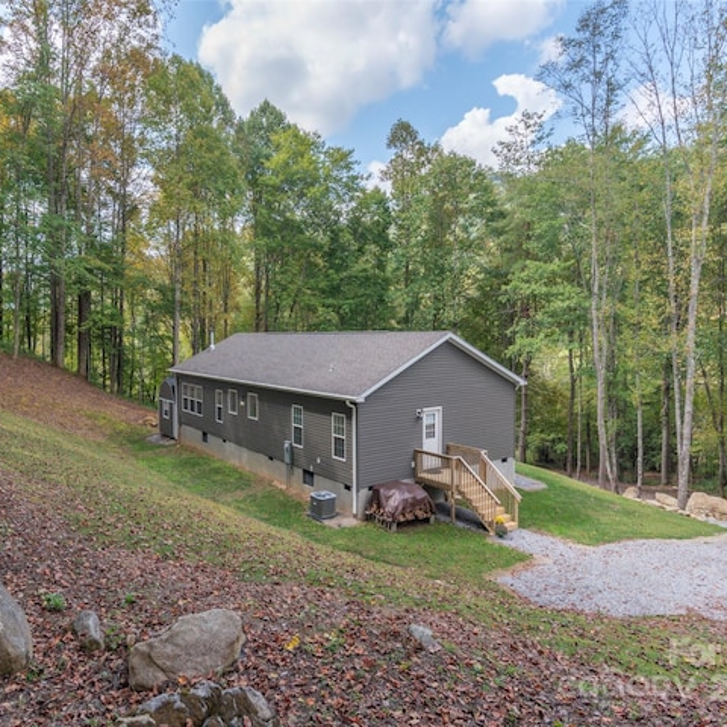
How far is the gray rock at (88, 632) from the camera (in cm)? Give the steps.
Opposite edges: (88, 610), (88, 650)
Real size ≈ 32.2 cm
Size in the image = 650 - 610 = 40 px
Focal length ≈ 490 px
Depth = focal length * real size / size in the image = 490 * 32.2 / 40 = 394.5 cm
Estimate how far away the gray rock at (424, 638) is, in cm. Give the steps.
Opposite edges: (410, 624), (437, 651)
Real size ≈ 36.9 cm
Size in the image = sqrt((437 - 410)^2 + (651 - 624)^2) = 38 px
Depth = focal length * real size / size in the image = 490 * 36.9 / 38 = 475.8 cm
